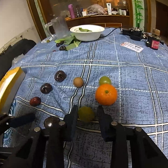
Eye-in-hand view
true width of the small brown fruit at [78, 82] (cm):
2.2
gripper opening for the orange at [106, 94] (cm):
3.5
nearest to cam (the orange at [106, 94]|the green grape at [105, 80]):
orange
